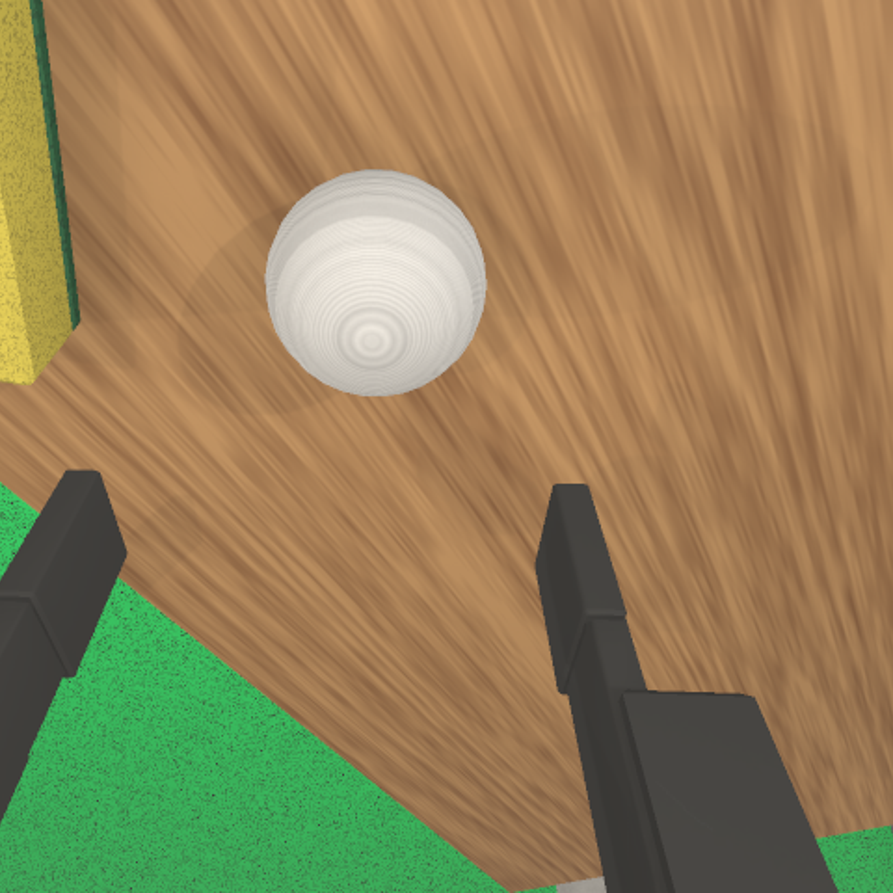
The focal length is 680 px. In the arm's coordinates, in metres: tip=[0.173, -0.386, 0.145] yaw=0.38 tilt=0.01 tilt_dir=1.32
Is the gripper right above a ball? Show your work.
Ball: pixel (374, 283)
Where the gripper would land: (349, 349)
Gap right in the picture ≈ 0.006 m
Gap up in the picture ≈ 0.015 m
Picture right, in the arm's axes = (cos(yaw), sin(yaw)) = (cos(0.38), sin(0.38)) = (0.929, 0.371)
Picture up, in the arm's axes = (-sin(yaw), cos(yaw)) = (-0.371, 0.929)
Move = gap right × picture right + gap up × picture up = 0.006 × (0.929, 0.371) + 0.015 × (-0.371, 0.929) = (0.000, 0.016) m
Target = tip + move = (0.173, -0.386) + (0.000, 0.016) = (0.173, -0.370) m
Length of the move = √(0.000² + 0.016²) = 0.016 m
Lined up (within 0.02 m)? 0.016 < 0.02, so yes
